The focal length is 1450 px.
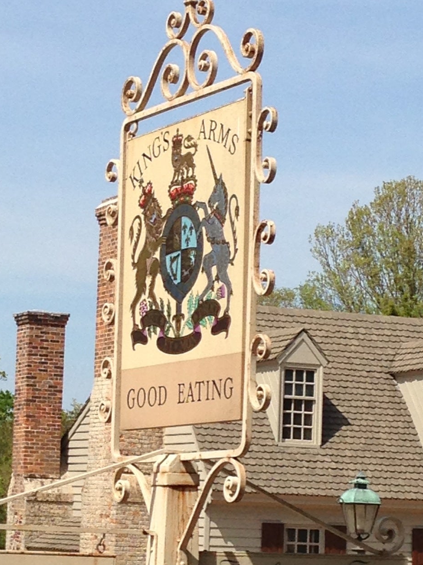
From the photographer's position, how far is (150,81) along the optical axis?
8227 mm

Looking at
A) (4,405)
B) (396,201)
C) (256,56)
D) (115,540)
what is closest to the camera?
(256,56)

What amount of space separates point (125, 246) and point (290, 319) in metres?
17.4

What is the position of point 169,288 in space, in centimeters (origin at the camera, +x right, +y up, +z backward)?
(-23, -3, -793)

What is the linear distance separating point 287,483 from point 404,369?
11.5 feet

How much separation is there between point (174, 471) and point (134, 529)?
0.37m

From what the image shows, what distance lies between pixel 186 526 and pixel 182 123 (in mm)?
2165

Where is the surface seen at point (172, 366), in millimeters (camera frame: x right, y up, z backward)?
(-211, -456, -7827)

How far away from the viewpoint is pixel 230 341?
293 inches

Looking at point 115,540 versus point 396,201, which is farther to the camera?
point 396,201

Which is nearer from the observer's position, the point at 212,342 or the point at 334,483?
the point at 212,342

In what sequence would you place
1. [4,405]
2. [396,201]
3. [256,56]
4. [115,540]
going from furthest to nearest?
[4,405]
[396,201]
[115,540]
[256,56]

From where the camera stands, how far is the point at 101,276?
78.8 feet

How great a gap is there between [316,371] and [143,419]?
1660 cm

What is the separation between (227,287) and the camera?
24.7 feet

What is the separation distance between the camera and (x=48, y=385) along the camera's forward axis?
1022 inches

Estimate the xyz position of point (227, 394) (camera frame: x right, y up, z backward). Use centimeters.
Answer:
(8, -57, -737)

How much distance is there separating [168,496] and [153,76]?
2.37 m

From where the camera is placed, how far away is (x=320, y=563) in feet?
25.8

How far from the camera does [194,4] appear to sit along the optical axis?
26.5 feet

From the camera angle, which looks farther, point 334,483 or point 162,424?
point 334,483

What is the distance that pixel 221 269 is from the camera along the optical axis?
7583 millimetres

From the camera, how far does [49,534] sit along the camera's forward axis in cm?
2556
